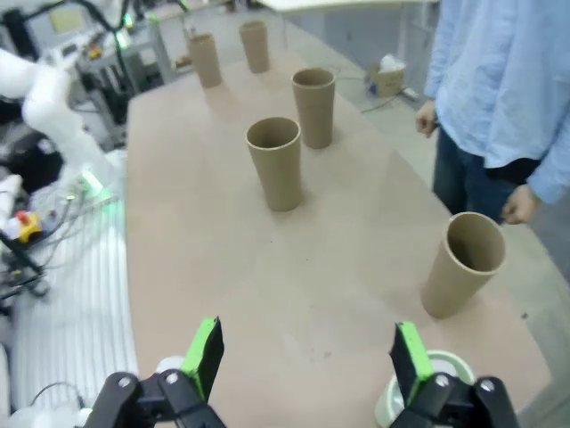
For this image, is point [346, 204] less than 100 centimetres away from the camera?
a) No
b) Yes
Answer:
b
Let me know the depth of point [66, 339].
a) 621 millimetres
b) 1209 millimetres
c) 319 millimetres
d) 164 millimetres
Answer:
a
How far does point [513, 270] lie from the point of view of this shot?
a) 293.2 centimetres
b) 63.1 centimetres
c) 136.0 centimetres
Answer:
c
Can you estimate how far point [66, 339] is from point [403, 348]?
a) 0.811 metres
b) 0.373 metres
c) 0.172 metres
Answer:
a
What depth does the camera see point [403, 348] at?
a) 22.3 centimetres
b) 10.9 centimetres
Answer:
b
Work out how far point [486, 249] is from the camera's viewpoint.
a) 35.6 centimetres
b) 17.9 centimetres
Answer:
a
